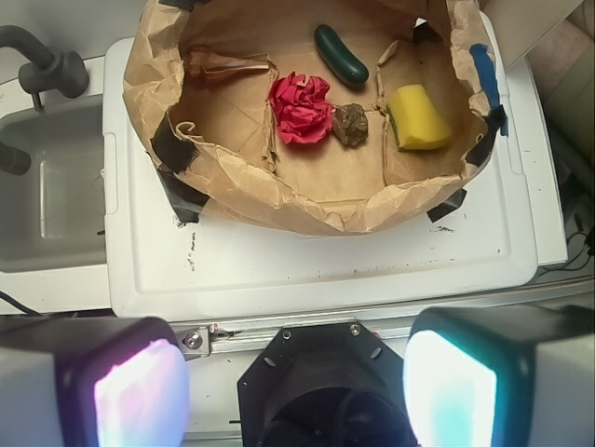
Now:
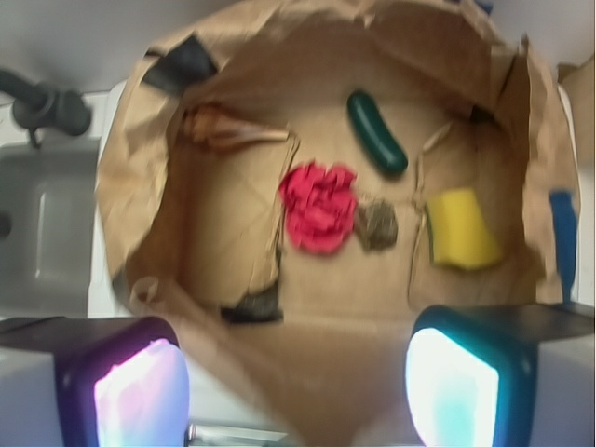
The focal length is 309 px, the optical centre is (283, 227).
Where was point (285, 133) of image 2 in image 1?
[266, 65]
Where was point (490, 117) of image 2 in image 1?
[427, 35]
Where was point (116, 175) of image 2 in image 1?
[141, 77]
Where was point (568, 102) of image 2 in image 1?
[490, 23]
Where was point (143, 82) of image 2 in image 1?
[160, 3]
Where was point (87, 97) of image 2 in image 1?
[84, 61]
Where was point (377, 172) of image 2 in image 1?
[345, 88]
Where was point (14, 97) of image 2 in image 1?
[24, 57]
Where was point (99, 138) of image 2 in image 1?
[100, 93]
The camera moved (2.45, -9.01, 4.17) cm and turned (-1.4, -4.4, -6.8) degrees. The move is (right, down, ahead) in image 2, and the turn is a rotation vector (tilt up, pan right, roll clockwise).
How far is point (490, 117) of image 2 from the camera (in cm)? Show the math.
Same point in image 1: (427, 35)
Lens distortion: too large to triangulate
Estimated depth ≈ 22.5 cm
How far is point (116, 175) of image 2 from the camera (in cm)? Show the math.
Same point in image 1: (141, 77)
Lens distortion: too large to triangulate
Estimated depth ≈ 16.5 cm
